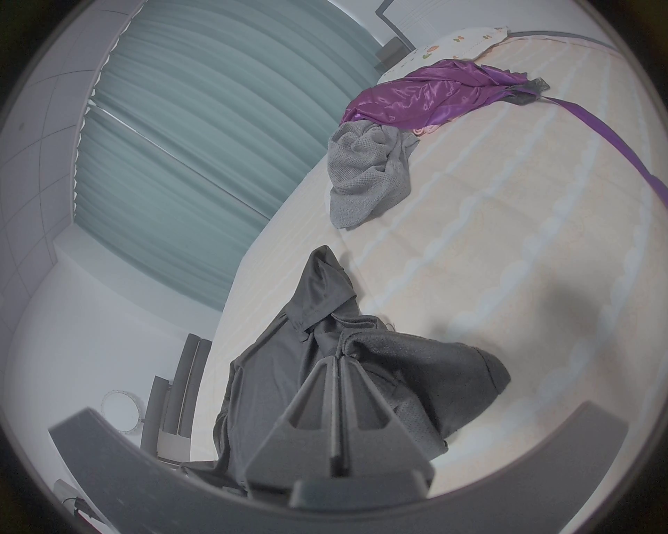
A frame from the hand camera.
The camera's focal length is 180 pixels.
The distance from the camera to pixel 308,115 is 106 centimetres.
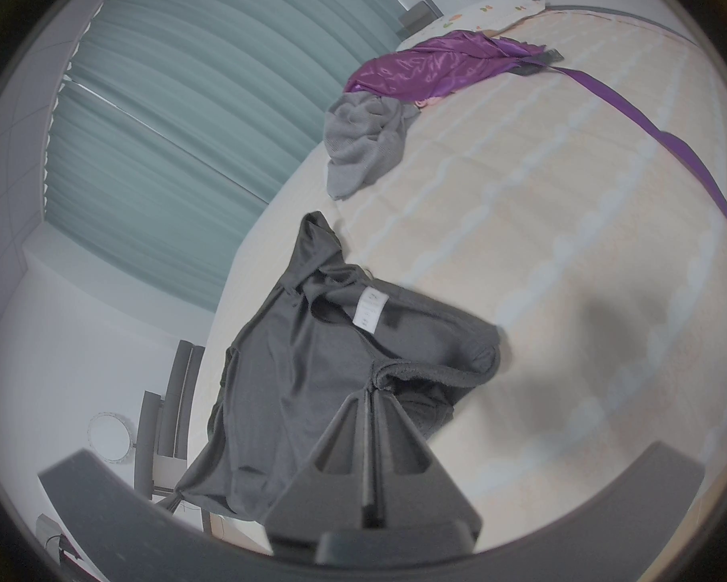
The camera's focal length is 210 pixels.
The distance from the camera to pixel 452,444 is 10 centimetres.
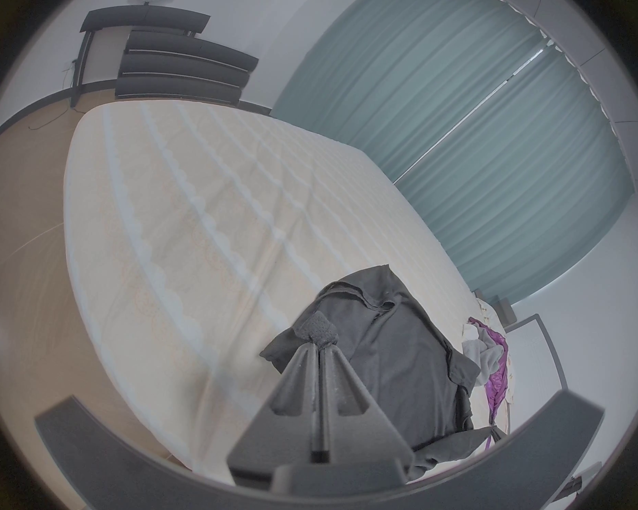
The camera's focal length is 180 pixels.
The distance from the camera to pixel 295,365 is 7 centimetres.
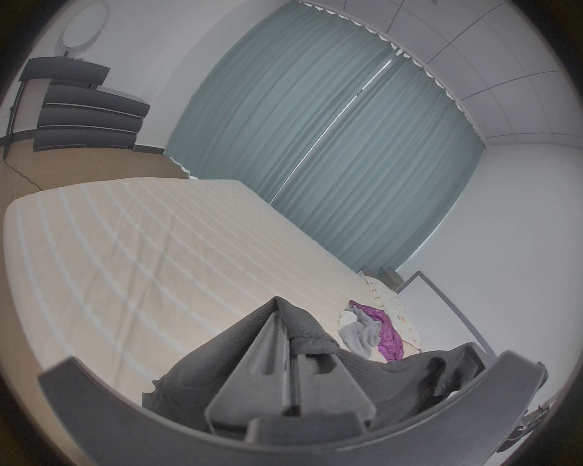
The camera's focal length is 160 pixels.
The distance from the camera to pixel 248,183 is 162 centimetres.
